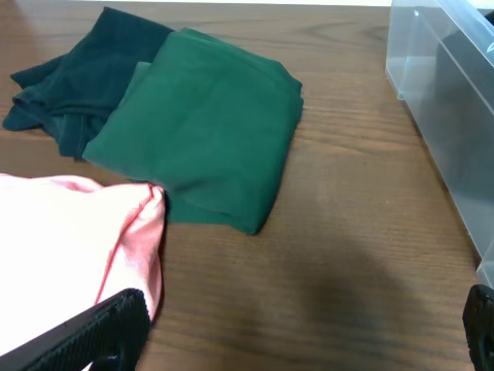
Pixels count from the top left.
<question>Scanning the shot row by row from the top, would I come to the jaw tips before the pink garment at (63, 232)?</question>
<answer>No</answer>
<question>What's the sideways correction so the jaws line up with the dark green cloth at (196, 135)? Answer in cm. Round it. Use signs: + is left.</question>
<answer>+7</answer>
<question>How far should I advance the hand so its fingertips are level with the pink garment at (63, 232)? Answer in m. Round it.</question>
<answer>0.10</answer>
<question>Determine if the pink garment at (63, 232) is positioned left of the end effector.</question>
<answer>Yes</answer>
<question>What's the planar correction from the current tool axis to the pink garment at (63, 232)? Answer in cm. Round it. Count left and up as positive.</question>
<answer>[+14, -4]</answer>
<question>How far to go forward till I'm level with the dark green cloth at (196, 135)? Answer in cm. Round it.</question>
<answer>16</answer>
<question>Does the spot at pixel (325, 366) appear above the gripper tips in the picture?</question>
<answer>No</answer>
